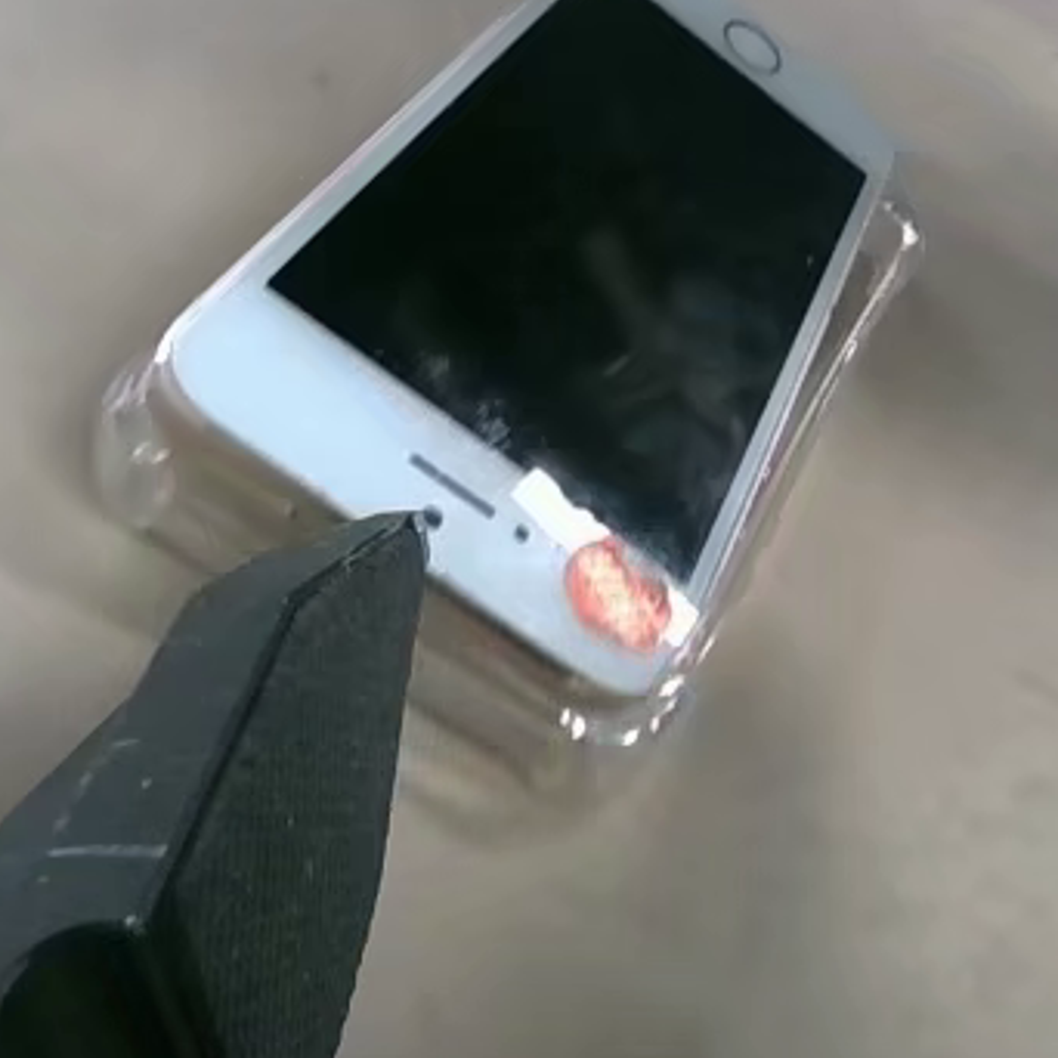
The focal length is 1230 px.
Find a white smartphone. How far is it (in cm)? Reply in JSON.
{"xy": [533, 326], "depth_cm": 13.1}
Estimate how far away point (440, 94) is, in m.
0.143
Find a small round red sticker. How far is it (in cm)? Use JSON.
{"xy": [617, 598], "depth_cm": 11.6}
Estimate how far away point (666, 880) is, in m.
0.104
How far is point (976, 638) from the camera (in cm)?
14.1
